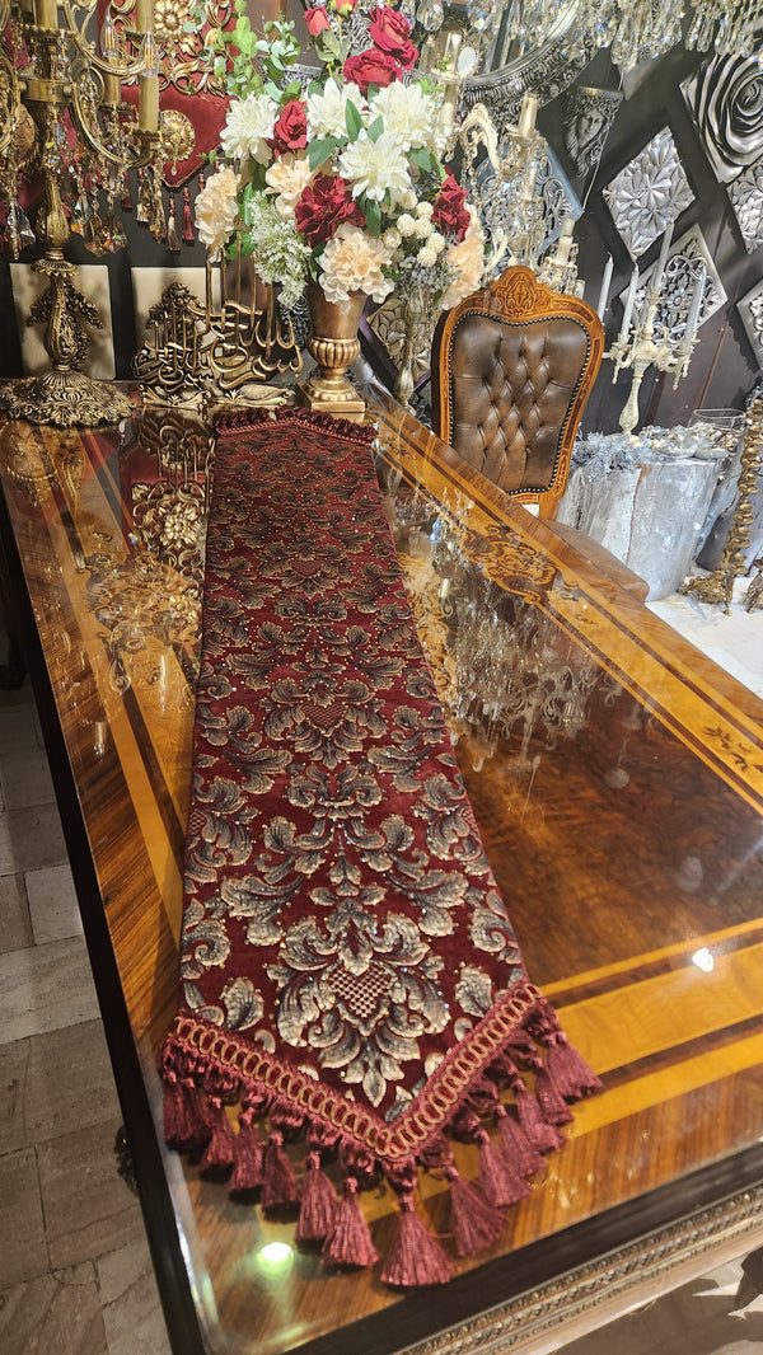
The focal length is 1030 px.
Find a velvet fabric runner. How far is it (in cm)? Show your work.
Location: (343, 885)
Edges: (268, 417), (405, 1278)
Size in pixels = sqrt((405 - 268)^2 + (1278 - 417)^2) = 872 px
Real size ≈ 89.0 cm
Distance from the camera = focal length * real size / size in pixels = 1030 * 89.0 / 872 = 105.1 cm
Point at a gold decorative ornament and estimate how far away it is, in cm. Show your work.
Location: (218, 343)
Edges: (132, 366), (290, 323)
Size in pixels = sqrt((290 - 132)^2 + (366 - 323)^2) = 164 px
Real size ≈ 41.1 cm
Distance from the camera = focal length * real size / size in pixels = 1030 * 41.1 / 164 = 258.1 cm
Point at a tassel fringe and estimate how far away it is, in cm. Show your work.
Location: (356, 1163)
Edges: (167, 1135), (553, 1149)
Size in pixels = sqrt((553 - 167)^2 + (1149 - 1135)^2) = 386 px
Real size ≈ 32.9 cm
Distance from the camera = focal length * real size / size in pixels = 1030 * 32.9 / 386 = 87.8 cm
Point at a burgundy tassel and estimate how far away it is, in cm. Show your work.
Location: (316, 1204)
Edges: (316, 1241), (318, 1153)
Size in pixels = sqrt((318 - 316)^2 + (1241 - 1153)^2) = 88 px
Real size ≈ 7.1 cm
Distance from the camera = focal length * real size / size in pixels = 1030 * 7.1 / 88 = 83.1 cm
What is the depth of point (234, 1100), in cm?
90.6
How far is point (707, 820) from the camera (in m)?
1.325
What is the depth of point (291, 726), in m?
1.305
